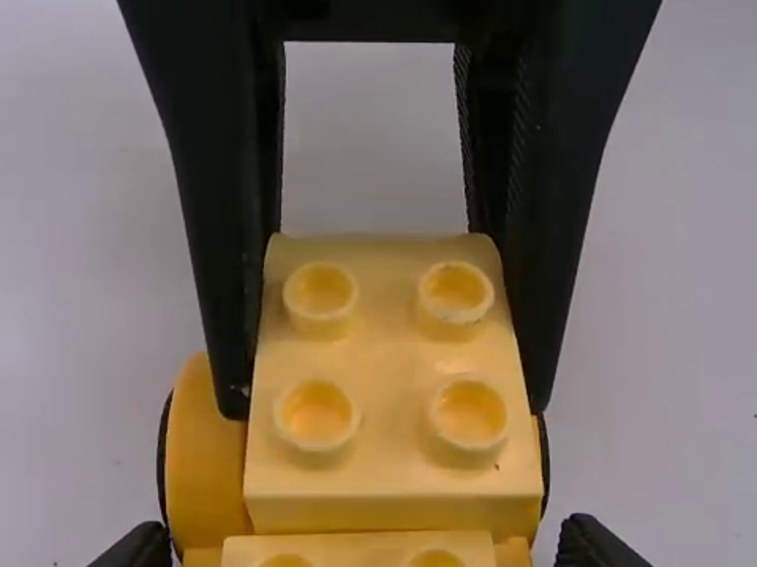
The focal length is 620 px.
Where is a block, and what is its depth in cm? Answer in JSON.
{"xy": [389, 424], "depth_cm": 7.0}
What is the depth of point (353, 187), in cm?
17.9
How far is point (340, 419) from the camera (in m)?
0.07
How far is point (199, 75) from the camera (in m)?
0.07
